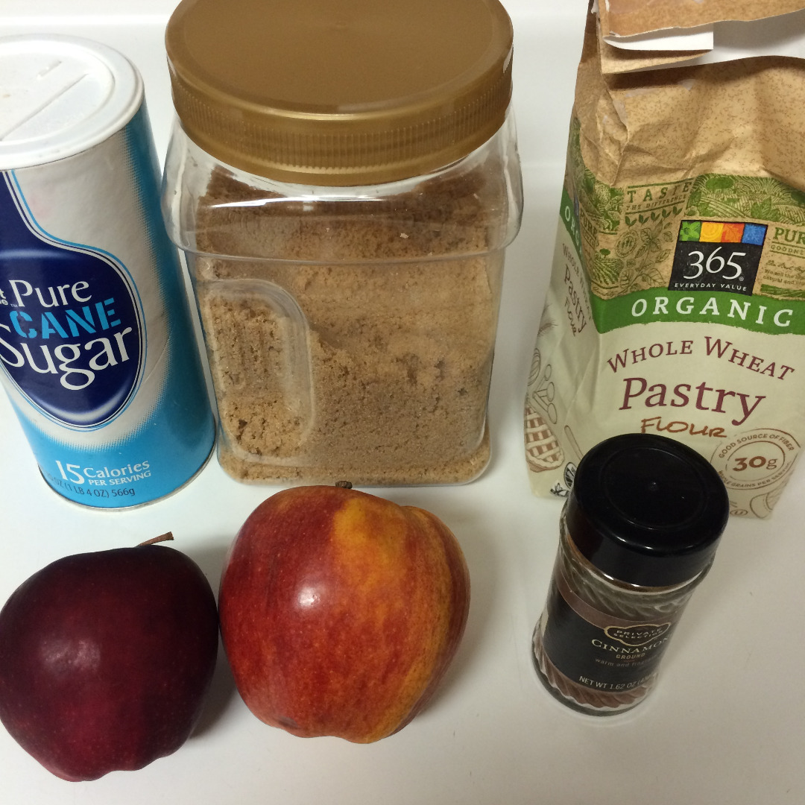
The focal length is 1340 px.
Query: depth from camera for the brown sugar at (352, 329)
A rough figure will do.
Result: 49 centimeters.
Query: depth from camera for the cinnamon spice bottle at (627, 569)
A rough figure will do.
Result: 42 centimeters.
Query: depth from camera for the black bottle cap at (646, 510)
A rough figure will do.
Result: 42 centimeters.
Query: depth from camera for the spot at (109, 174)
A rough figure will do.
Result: 45 centimeters.
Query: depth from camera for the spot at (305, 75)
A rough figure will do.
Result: 43 centimeters.
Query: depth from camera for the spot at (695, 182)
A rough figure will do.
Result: 47 centimeters.
